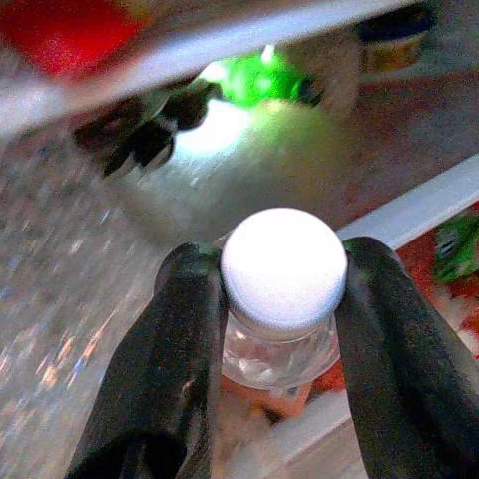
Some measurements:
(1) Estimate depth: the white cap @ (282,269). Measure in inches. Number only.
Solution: 3.5
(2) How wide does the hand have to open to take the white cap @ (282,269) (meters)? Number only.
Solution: 0.027
